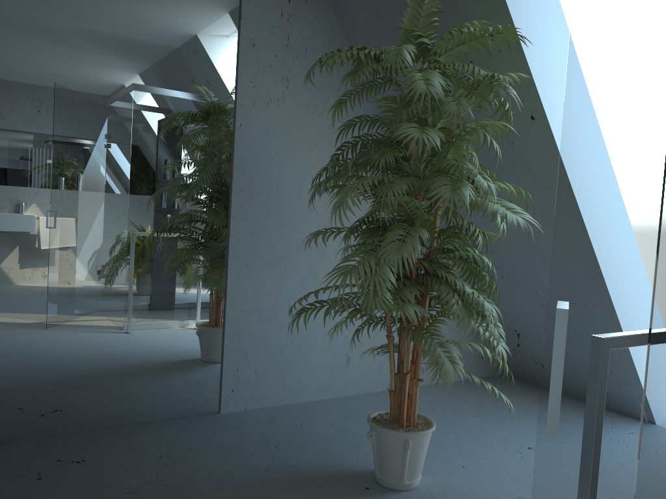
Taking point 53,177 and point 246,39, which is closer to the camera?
point 53,177

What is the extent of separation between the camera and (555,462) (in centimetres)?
70

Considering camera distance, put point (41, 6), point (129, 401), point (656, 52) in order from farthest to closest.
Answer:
1. point (129, 401)
2. point (41, 6)
3. point (656, 52)

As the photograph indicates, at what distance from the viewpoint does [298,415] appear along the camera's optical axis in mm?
3138

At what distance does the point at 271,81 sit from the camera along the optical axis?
3098 millimetres

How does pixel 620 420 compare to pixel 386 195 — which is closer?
pixel 620 420

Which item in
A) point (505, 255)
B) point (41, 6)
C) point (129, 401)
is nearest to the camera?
point (41, 6)

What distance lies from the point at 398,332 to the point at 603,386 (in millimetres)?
1562

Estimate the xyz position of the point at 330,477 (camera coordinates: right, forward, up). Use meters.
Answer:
(-0.01, 2.42, -0.96)

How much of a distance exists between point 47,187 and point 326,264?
1522 millimetres

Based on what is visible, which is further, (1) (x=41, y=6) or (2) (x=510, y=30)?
(1) (x=41, y=6)

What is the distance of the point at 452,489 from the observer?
2374mm

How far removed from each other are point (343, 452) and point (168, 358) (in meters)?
1.00

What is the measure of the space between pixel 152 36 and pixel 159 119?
0.39 m

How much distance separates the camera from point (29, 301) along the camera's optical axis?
2.57 m

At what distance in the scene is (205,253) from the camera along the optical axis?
9.81 feet

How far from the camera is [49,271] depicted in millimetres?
2604

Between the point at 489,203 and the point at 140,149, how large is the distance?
1.68 metres

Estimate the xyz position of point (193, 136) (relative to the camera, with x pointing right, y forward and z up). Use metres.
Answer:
(-0.70, 2.91, 0.57)

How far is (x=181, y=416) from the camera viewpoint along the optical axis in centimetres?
299

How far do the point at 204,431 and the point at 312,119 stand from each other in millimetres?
1760

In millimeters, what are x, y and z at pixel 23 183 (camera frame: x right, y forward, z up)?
(-1355, 2522, 289)

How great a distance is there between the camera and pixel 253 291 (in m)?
3.14
